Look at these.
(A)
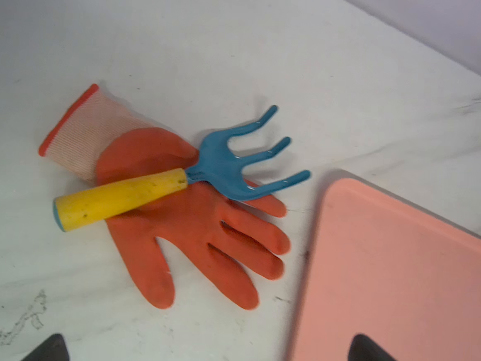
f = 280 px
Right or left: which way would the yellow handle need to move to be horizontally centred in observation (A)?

Right.

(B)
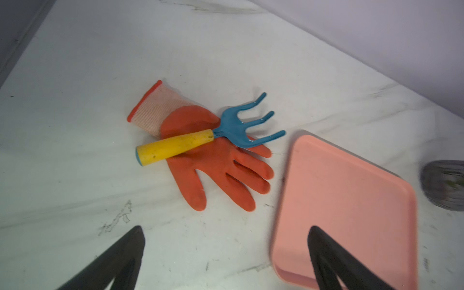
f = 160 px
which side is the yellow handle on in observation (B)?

Left.

